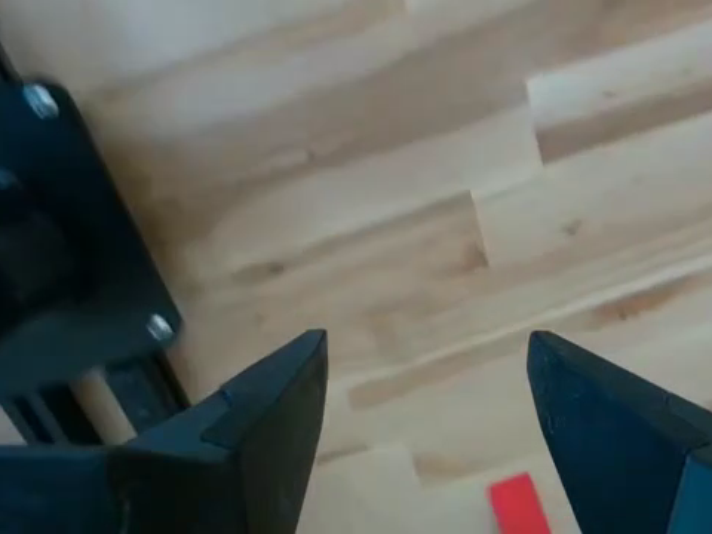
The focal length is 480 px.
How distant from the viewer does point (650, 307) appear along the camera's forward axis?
0.273m

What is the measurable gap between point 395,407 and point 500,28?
21.1 centimetres

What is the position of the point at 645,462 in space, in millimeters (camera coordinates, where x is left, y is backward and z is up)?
(-40, -62, -27)

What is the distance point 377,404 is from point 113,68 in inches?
8.57

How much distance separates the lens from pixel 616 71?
232mm

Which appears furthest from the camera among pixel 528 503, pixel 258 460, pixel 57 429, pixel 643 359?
pixel 528 503

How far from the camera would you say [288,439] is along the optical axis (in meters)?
0.079

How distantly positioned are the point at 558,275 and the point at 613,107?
9.2 cm

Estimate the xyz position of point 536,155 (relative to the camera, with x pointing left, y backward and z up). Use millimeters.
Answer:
(-94, -243, 58)

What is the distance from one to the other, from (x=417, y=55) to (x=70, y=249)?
175 millimetres

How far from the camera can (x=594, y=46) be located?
22.8cm

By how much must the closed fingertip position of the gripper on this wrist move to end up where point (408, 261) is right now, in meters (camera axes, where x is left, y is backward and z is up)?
(-0.010, -0.149, 0.023)

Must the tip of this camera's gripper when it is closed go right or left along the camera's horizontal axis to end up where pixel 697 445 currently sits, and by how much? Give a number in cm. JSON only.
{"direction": "right", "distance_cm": 2.4}

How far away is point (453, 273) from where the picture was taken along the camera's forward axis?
10.28 inches

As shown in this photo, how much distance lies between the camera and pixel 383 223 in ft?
0.822

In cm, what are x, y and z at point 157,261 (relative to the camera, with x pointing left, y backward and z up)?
(10.0, -25.2, 0.3)

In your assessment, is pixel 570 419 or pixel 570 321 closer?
pixel 570 419

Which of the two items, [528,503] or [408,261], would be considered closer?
[408,261]

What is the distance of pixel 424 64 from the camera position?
228 millimetres

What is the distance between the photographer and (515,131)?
23.9 centimetres

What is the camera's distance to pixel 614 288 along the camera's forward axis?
0.879 ft

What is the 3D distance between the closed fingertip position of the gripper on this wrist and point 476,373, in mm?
186

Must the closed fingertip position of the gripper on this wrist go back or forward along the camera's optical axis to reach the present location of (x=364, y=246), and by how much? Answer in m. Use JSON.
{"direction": "forward", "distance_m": 0.146}

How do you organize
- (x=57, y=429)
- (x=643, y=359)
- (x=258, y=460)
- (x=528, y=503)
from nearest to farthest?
(x=258, y=460) → (x=57, y=429) → (x=643, y=359) → (x=528, y=503)

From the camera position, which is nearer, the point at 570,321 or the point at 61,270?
the point at 61,270

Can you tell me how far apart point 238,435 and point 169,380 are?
22.2 cm

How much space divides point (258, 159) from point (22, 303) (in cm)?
11.4
